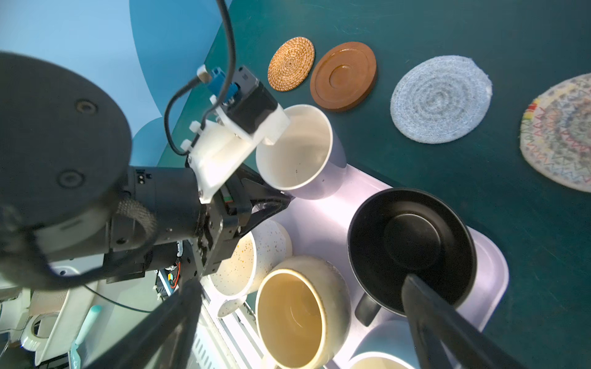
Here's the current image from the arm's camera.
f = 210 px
The approach depth from the fingertips to the black mug is about 4.8 inches.
Pointing the fingers straight at the brown wooden coaster near [345, 71] calls for a shift of 3.3 inches to the right and 2.8 inches up.
The tray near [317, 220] is located 8.6 inches from the end effector's fingertips.
The side of the gripper that the black mug is on is the right.
Along the gripper's pointing direction, the brown wooden coaster near [345, 71] lies ahead of the fingertips by 12.0 inches.
